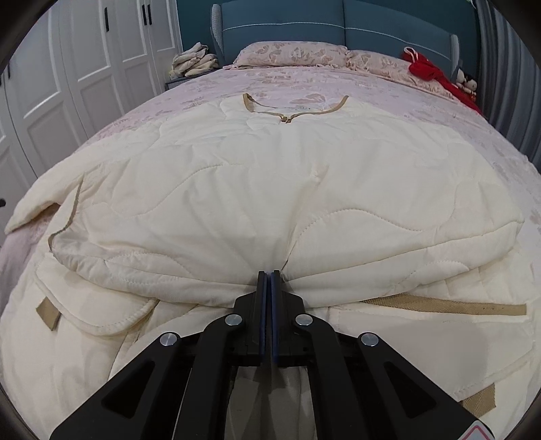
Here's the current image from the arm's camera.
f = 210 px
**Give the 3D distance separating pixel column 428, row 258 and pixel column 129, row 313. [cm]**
Approx. 16.2 centimetres

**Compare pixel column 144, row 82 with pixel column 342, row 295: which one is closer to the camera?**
Pixel column 342, row 295

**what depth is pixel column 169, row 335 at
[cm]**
Approx. 6.2 centimetres

